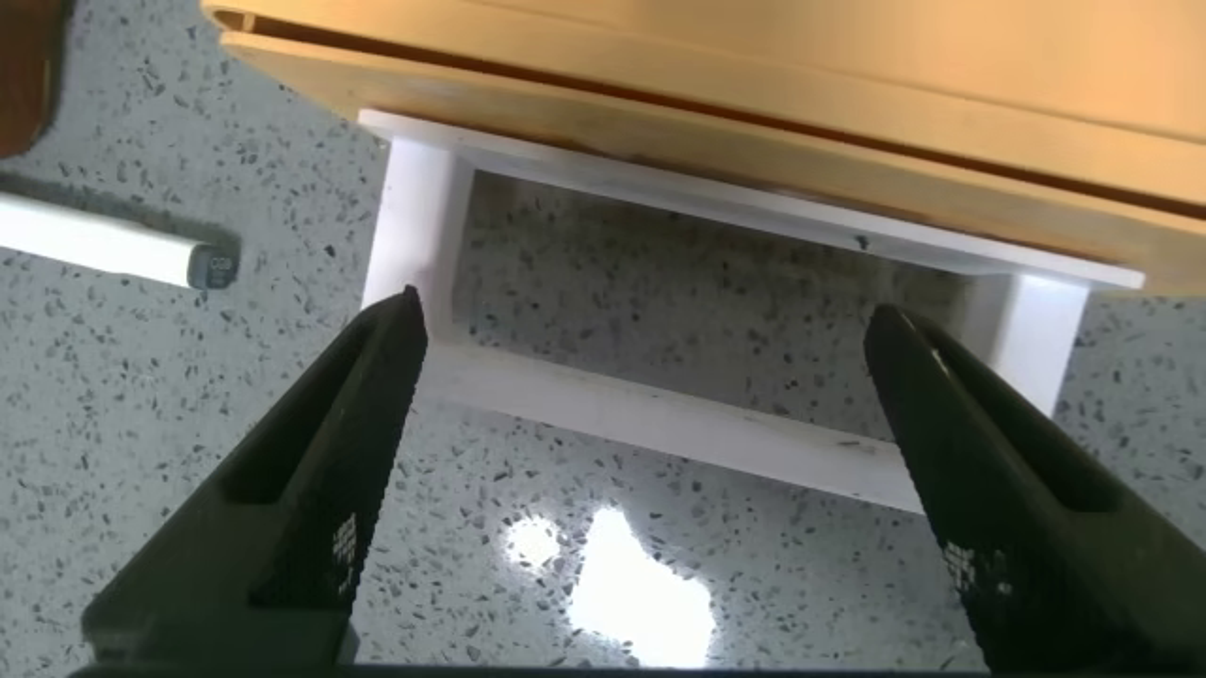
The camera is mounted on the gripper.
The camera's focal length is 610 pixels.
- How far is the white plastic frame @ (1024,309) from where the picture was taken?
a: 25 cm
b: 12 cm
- b: 12 cm
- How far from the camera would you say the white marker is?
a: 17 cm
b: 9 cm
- a: 17 cm
